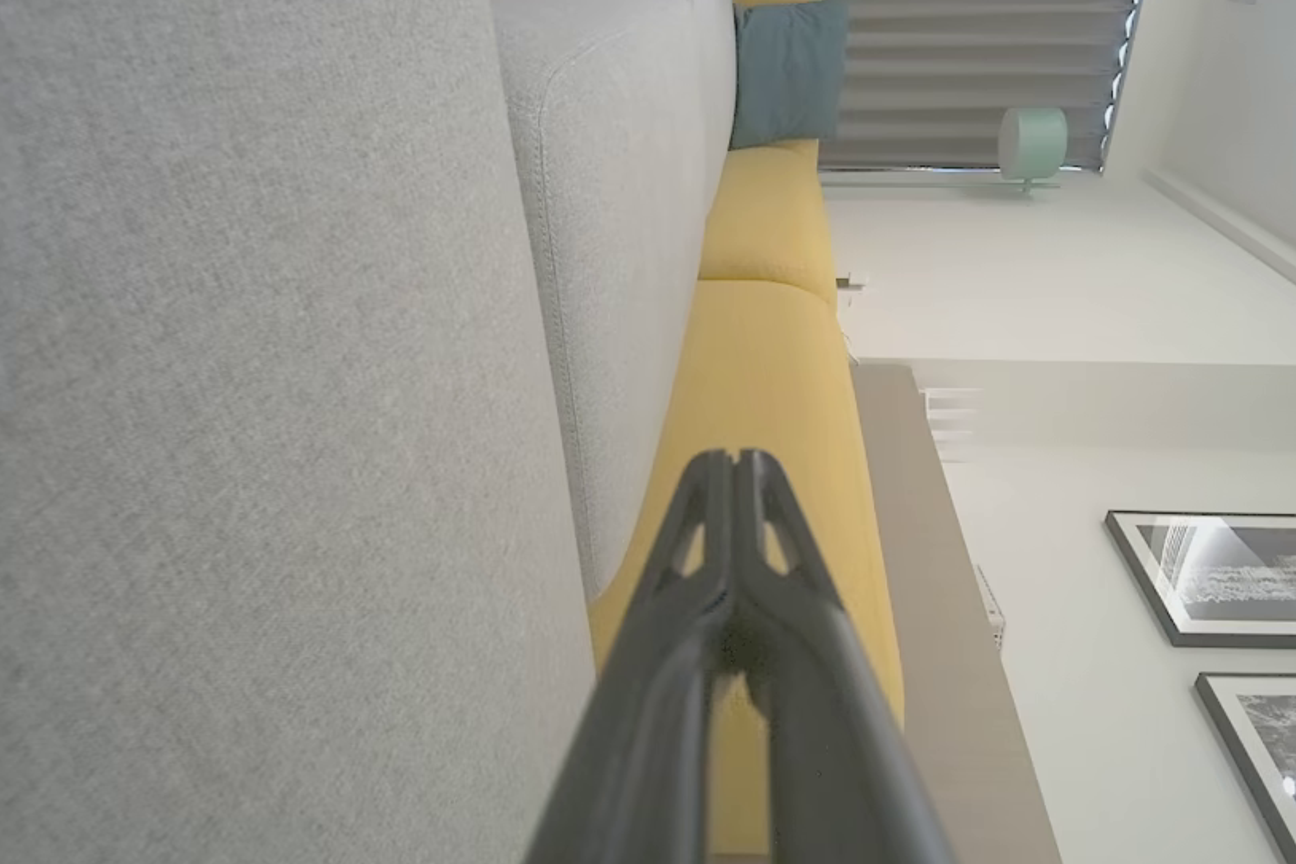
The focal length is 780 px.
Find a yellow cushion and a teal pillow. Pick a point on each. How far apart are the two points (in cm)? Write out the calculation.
Yellow cushion: at (761, 385), depth ~ 134.4 cm
Teal pillow: at (788, 35), depth ~ 262.0 cm
Offset in the image plane ~ 122.7 cm
Depth offset = 262.0 - 134.4 = 127.6 cm
Total distance = sqrt(offset in the image plane**2 + depth offset**2) = sqrt(122.7**2 + 127.6**2) = 177.0 cm
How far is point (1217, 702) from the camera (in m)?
1.47
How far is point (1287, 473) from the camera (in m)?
2.14
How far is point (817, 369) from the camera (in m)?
1.40
